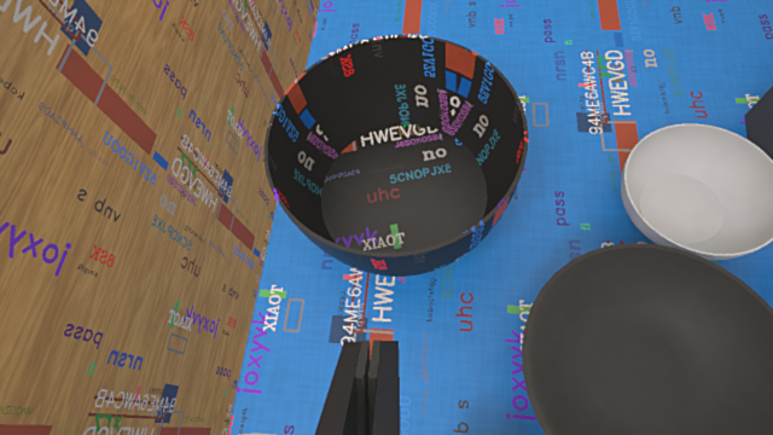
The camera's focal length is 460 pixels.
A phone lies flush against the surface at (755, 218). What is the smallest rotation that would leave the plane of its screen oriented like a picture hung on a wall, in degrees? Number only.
38
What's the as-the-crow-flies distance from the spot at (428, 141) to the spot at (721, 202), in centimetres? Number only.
23
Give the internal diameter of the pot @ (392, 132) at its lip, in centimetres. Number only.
17
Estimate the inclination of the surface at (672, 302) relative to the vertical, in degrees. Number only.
50
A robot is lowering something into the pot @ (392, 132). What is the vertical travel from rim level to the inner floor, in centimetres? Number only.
8
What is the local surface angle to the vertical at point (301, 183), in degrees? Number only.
15
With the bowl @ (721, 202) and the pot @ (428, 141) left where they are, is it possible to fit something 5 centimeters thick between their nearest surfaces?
yes
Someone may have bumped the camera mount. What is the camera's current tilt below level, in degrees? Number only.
64
